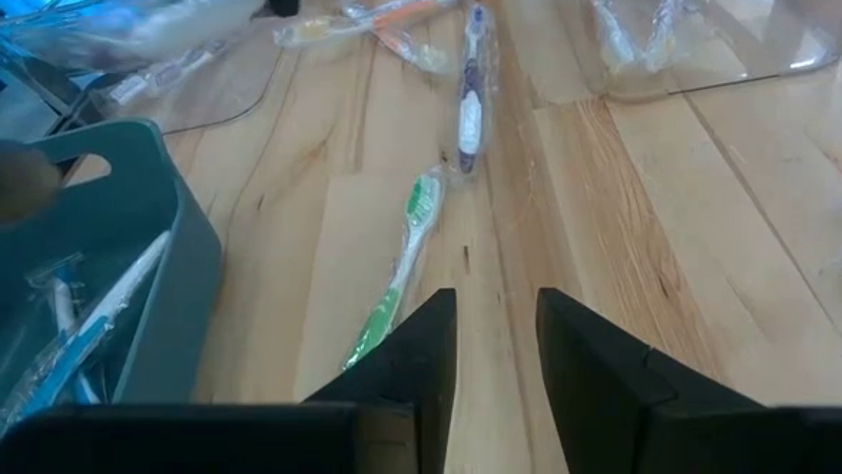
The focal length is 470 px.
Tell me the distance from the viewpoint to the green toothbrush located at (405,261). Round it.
approx. 23 cm
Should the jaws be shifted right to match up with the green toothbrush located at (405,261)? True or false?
false
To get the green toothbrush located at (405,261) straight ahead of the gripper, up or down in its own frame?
down
